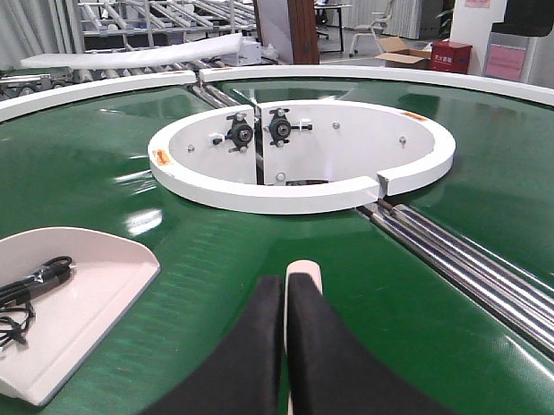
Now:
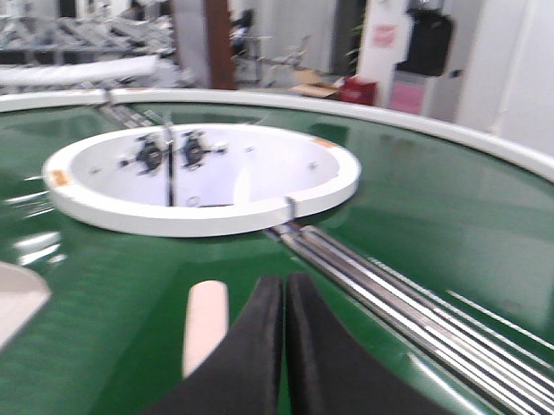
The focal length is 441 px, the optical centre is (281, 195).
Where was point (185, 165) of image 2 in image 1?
[273, 142]
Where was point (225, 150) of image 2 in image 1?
[312, 126]
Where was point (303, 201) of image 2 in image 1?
[395, 179]
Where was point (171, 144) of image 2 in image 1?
[259, 121]
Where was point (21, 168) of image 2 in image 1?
[126, 148]
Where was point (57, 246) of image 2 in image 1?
[163, 221]
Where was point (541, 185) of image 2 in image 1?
out of view
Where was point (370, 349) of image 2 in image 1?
[472, 334]
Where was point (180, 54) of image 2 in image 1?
[262, 30]
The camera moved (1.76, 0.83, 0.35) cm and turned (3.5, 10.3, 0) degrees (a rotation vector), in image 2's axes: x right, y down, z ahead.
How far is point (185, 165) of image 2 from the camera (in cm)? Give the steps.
In image 1: (273, 142)
Lens distortion: small
Corrected for the turn = (273, 142) rotated by (-3.5, -10.3, 0) degrees = (193, 168)
Disparity in x = 193 - 185 = 8 px, too small to triangulate
Depth ~ 118.3 cm
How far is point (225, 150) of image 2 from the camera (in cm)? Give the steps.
In image 1: (312, 126)
Lens distortion: small
Corrected for the turn = (312, 126) rotated by (-3.5, -10.3, 0) degrees = (233, 153)
Disparity in x = 233 - 225 = 8 px, too small to triangulate
Depth ~ 120.2 cm
